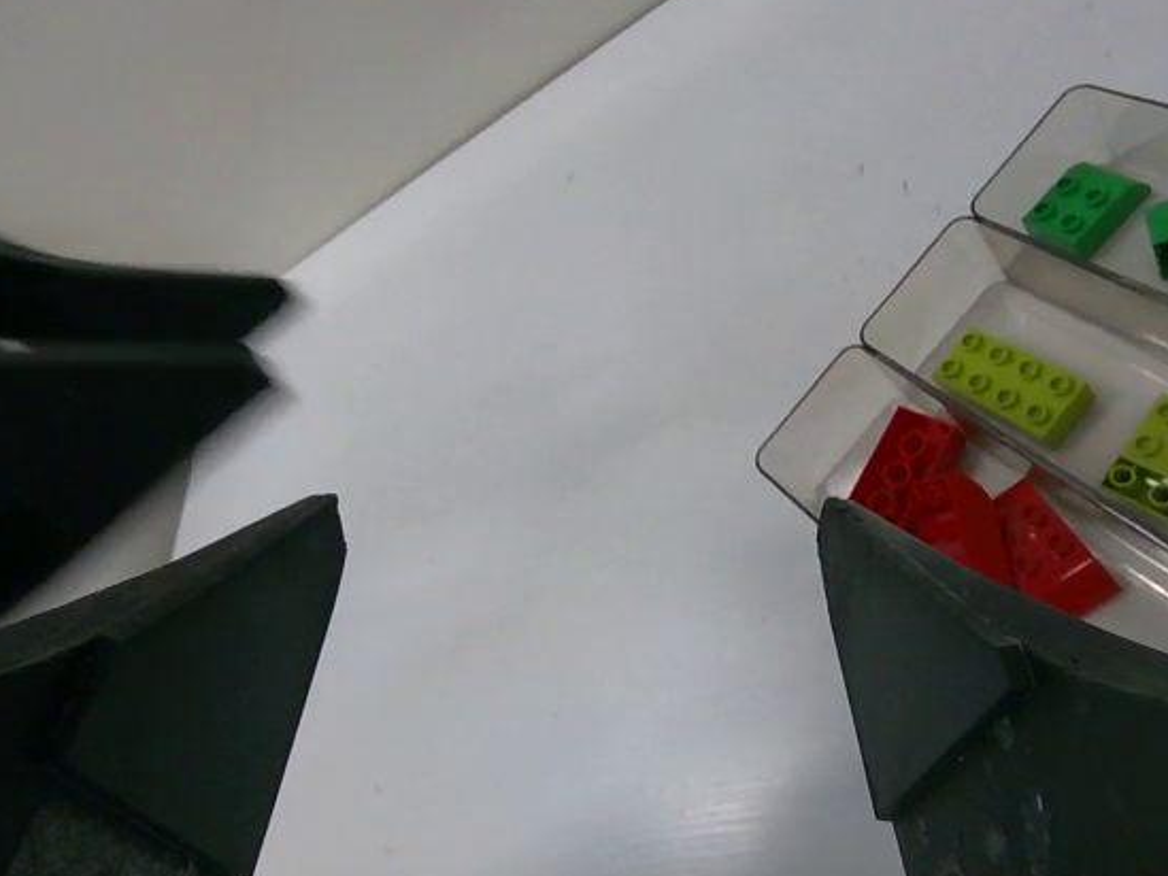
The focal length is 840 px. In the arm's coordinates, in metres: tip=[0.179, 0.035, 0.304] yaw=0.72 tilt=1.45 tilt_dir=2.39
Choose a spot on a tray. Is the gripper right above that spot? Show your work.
Tray: at (826, 441)
Going straight down, the gripper lands at: (1042, 740)
Gap right in the image ≈ -0.063 m
Gap up in the image ≈ 0.150 m
Image right, in the arm's axes = (cos(yaw), sin(yaw)) = (cos(0.72), sin(0.72)) = (0.752, 0.659)
Image up, in the arm's axes = (-sin(yaw), cos(yaw)) = (-0.659, 0.752)
Move = gap right × image right + gap up × image up = -0.063 × (0.752, 0.659) + 0.150 × (-0.659, 0.752) = (-0.146, 0.071) m
Target = tip + move = (0.179, 0.035) + (-0.146, 0.071) = (0.033, 0.106) m
Length of the move = √((-0.146)² + 0.071²) = 0.162 m
Lined up (within 0.02 m)? 0.162 ≥ 0.02, so no
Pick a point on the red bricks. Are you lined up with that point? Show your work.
Red bricks: at (975, 521)
Going straight down, the gripper lands at: (1042, 740)
Gap right in the image ≈ 0.002 m
Gap up in the image ≈ 0.084 m
Image right, in the arm's axes = (cos(yaw), sin(yaw)) = (cos(0.72), sin(0.72)) = (0.752, 0.659)
Image up, in the arm's axes = (-sin(yaw), cos(yaw)) = (-0.659, 0.752)
Move = gap right × image right + gap up × image up = 0.002 × (0.752, 0.659) + 0.084 × (-0.659, 0.752) = (-0.054, 0.064) m
Target = tip + move = (0.179, 0.035) + (-0.054, 0.064) = (0.125, 0.099) m
Length of the move = √((-0.054)² + 0.064²) = 0.084 m
Lined up (within 0.02 m)? 0.084 ≥ 0.02, so no
